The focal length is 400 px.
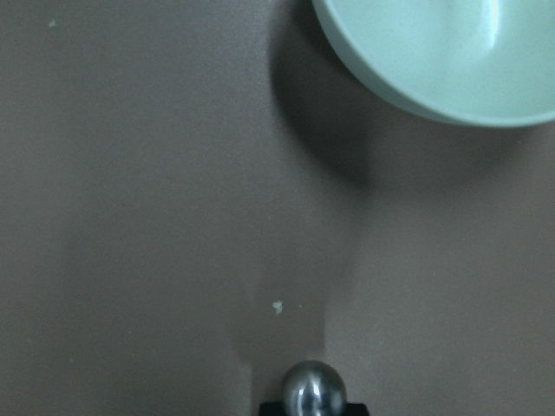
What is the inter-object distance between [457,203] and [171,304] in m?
0.141

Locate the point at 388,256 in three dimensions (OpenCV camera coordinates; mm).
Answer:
(52, 24, 188)

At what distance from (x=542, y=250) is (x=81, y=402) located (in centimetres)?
22.7

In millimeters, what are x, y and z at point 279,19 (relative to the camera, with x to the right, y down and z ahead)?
(0, -84, 180)

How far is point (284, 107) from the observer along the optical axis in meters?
0.181

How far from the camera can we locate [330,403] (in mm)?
140

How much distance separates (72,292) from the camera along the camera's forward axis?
174mm

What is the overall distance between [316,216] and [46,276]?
0.121m

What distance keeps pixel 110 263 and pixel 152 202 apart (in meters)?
0.032

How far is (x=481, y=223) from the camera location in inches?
7.59

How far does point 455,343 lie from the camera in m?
0.193

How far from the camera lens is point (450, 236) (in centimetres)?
19.1

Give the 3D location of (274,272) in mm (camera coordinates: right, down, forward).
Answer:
(-2, 30, 183)

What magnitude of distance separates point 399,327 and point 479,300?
0.042 m

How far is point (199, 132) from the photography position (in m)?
0.178

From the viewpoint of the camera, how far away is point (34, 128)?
171mm

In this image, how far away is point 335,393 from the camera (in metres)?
0.142

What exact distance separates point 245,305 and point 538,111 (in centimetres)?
13.7
